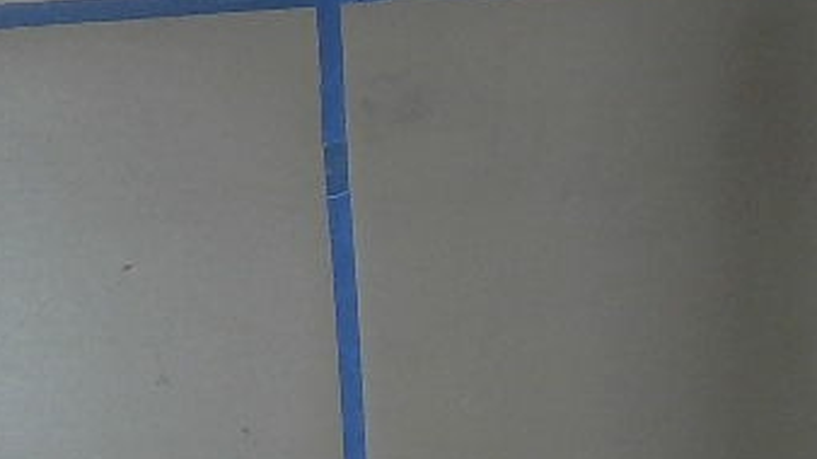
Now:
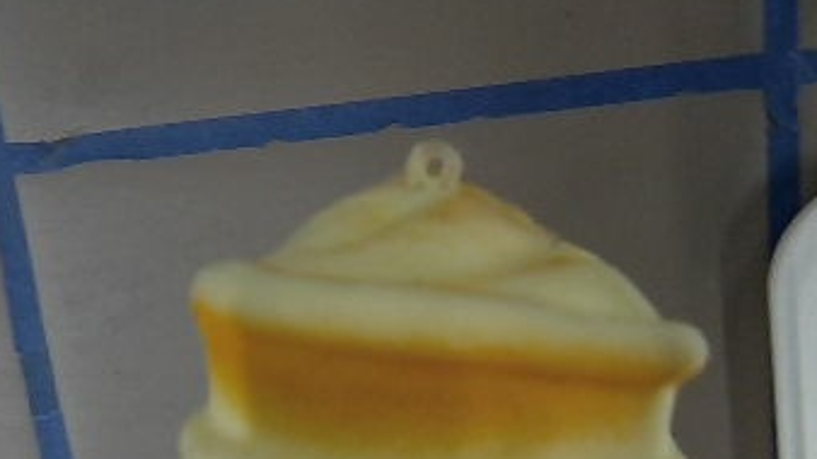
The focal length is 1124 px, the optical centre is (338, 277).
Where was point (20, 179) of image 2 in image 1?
[344, 7]
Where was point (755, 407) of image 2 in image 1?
out of view
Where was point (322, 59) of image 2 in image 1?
out of view
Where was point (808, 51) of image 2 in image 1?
out of view
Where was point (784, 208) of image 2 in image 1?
out of view
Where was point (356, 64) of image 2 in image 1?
out of view
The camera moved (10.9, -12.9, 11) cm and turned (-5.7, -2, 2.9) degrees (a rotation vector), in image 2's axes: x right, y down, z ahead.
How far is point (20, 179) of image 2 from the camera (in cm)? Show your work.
In image 1: (344, 7)
Lens distortion: small
Without the rotation = (344, 7) rotated by (5.7, 2, -2.9) degrees = (367, -116)
Shift in x = 367 - 20 = 347 px
Pixels from centre = 367 - 338 = 29 px
Depth = (focal length · move right - pixels from centre · move ahead) / shift = (1124 · 10.9 - 29 · 11) / 347 = (12251.6 - 319) / 347 = 11932.6 / 347 = 34.4 cm
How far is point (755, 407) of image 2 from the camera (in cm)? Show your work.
In image 1: out of view, so can't triangulate
Depth by eye ≈ 35.8 cm
